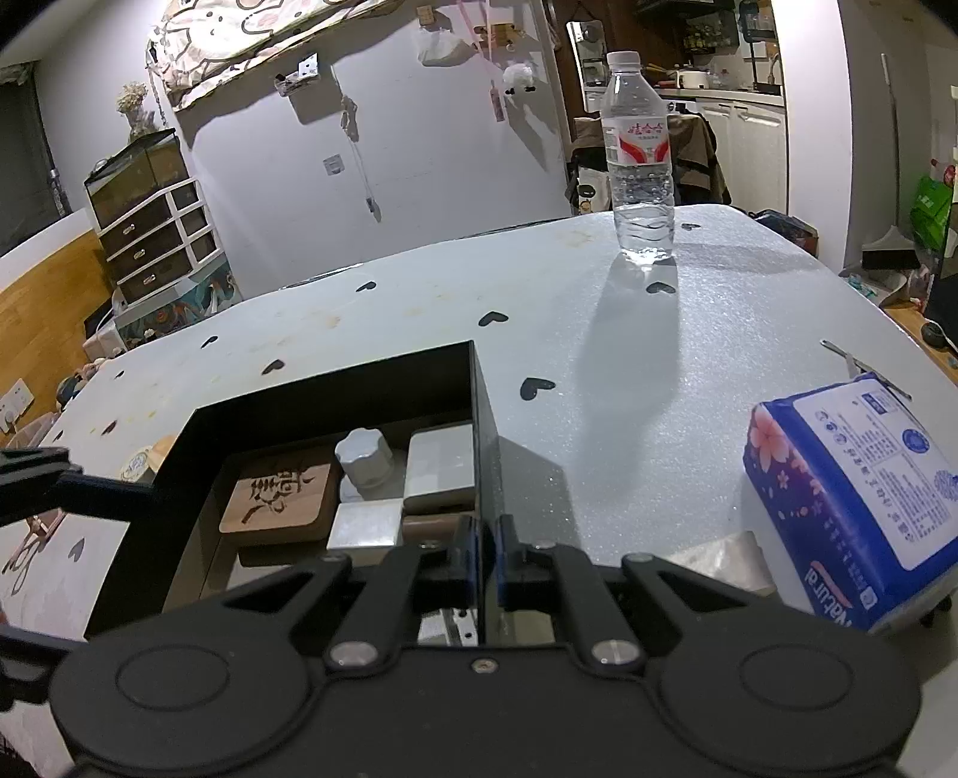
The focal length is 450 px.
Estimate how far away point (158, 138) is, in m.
0.845
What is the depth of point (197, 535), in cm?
22.0
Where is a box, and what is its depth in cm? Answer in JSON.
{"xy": [853, 482], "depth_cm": 12.8}
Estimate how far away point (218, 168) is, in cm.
103.2
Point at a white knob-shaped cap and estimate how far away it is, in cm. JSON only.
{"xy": [364, 455], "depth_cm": 22.5}
